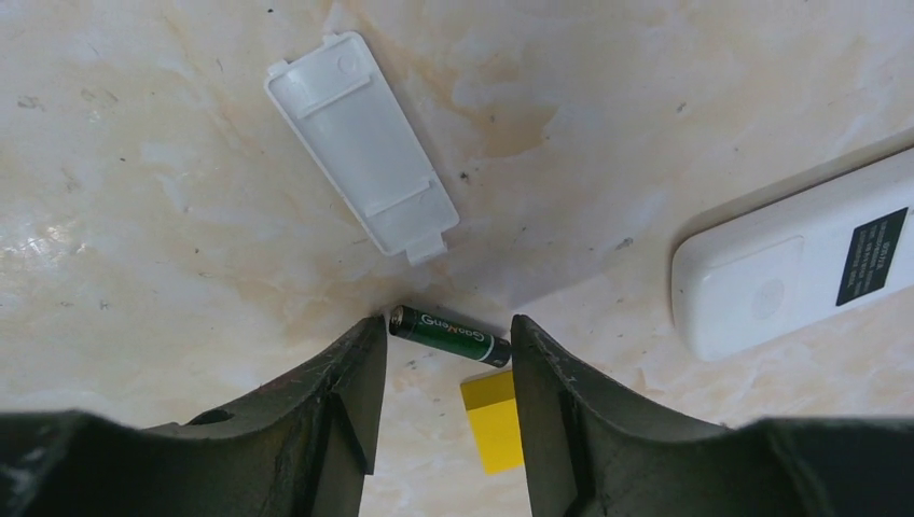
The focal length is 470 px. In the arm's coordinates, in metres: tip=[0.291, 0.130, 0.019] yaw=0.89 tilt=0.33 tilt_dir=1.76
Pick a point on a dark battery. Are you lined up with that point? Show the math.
Dark battery: at (420, 327)
Spot straight below the gripper: (444, 325)
Gap right in the picture: about -0.008 m
Gap up in the picture: about 0.002 m
Picture right, in the arm's axes = (cos(yaw), sin(yaw)) = (cos(0.89), sin(0.89)) = (0.629, 0.777)
Picture up, in the arm's axes = (-sin(yaw), cos(yaw)) = (-0.777, 0.629)
Move = gap right * picture right + gap up * picture up = -0.008 * (0.629, 0.777) + 0.002 * (-0.777, 0.629) = (-0.007, -0.005) m
Target = tip + move = (0.291, 0.130) + (-0.007, -0.005) = (0.284, 0.125) m
Distance to move = sqrt((-0.007)^2 + (-0.005)^2) = 0.009 m
Lined up (within 0.02 m)? 0.009 < 0.02, so yes
